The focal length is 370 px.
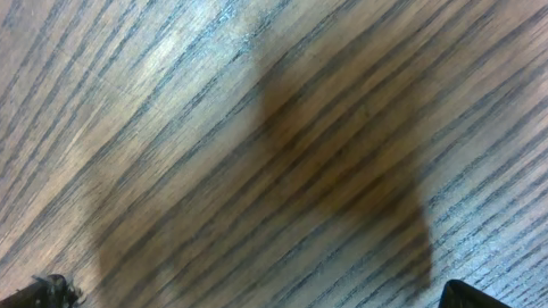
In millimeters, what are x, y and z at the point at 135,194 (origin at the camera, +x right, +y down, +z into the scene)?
(-40, 12, 104)

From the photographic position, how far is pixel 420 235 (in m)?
0.101

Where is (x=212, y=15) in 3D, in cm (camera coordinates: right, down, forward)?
(-1.5, -3.4, 9.1)

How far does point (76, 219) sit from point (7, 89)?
0.041 metres

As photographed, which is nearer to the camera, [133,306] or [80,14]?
[80,14]

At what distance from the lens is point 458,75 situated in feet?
0.295

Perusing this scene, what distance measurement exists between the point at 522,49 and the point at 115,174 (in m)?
0.108

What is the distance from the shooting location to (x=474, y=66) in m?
0.089

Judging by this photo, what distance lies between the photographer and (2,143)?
0.104m

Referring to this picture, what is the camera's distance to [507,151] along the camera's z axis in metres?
0.094

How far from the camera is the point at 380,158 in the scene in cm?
9.6

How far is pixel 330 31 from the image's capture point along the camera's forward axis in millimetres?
90

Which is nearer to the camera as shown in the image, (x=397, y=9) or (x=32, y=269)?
(x=397, y=9)

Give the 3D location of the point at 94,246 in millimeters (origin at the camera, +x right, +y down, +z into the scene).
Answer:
(-55, 28, 110)

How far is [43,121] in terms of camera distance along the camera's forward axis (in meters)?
0.101

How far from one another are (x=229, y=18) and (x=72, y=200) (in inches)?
2.73

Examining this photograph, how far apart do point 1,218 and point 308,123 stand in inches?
3.86

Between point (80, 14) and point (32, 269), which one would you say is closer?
point (80, 14)

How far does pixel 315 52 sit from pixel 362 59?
0.037ft

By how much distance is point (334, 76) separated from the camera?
0.092 meters
